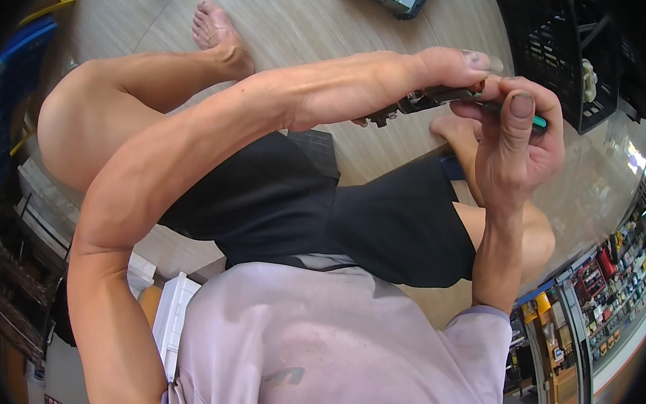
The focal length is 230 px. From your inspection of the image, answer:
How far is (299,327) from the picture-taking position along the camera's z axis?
20.9 cm

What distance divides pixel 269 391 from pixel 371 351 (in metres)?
0.120

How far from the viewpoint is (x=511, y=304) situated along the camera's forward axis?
23.8 cm

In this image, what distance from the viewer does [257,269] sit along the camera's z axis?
0.280m

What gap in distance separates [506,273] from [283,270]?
0.991 feet

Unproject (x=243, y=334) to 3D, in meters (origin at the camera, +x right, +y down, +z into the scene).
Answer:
(-0.063, 0.104, 0.152)

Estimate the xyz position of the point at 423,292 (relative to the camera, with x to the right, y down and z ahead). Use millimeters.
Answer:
(707, 621, 1421)

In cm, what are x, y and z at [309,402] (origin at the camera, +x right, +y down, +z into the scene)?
(-0.9, 14.5, 12.0)

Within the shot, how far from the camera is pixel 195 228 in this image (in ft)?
0.944

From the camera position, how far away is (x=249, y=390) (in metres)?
0.107

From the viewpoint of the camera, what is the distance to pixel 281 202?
1.110 ft

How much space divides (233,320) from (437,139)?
688 millimetres

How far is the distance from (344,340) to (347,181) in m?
0.542

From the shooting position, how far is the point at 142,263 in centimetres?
95.6

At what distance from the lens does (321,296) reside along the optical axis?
0.302 metres

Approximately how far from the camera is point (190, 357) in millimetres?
128
